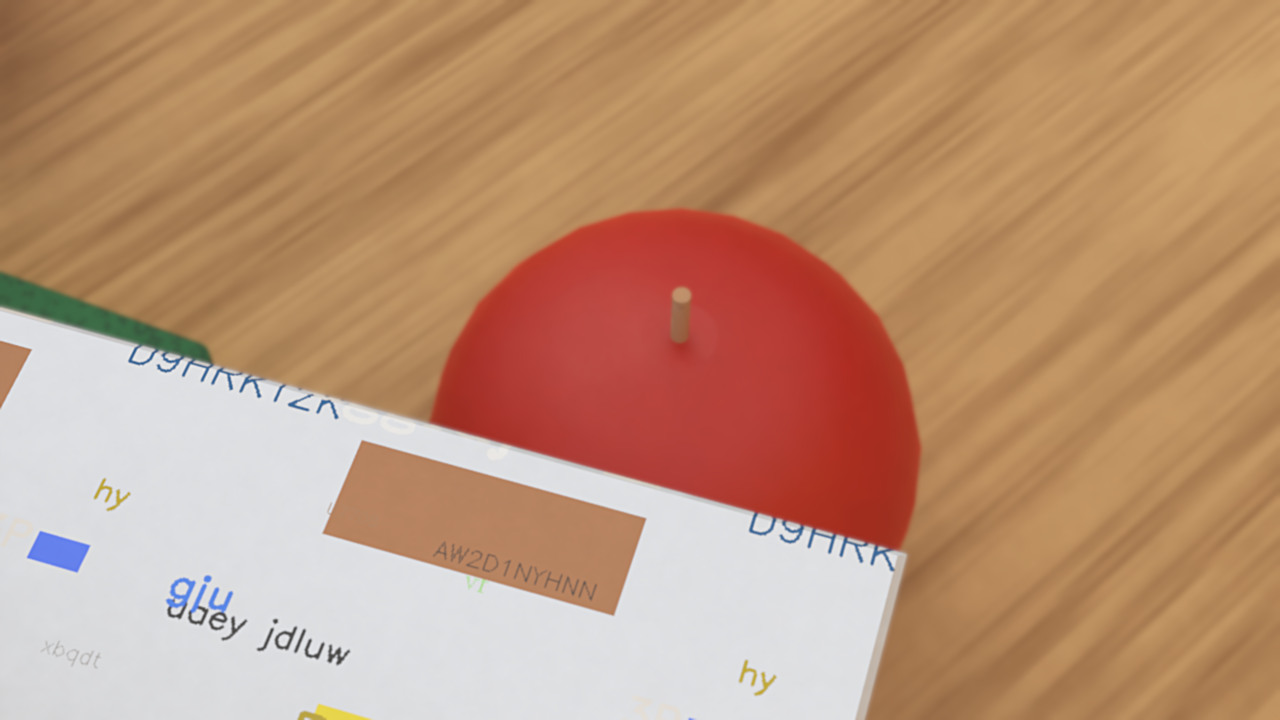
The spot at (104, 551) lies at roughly 18cm from the camera.
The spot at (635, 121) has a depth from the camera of 38cm.
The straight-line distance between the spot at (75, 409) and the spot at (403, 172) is 20cm.
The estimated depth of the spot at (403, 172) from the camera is 38cm.
